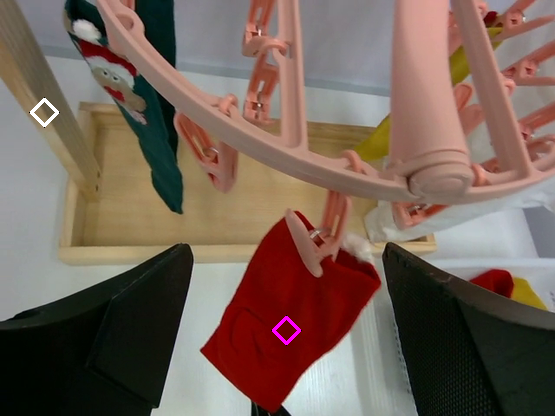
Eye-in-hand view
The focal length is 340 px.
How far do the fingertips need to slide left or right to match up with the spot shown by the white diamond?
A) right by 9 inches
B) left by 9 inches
B
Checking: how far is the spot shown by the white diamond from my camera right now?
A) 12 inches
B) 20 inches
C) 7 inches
A
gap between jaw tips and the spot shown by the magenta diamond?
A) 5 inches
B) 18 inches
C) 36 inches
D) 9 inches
A
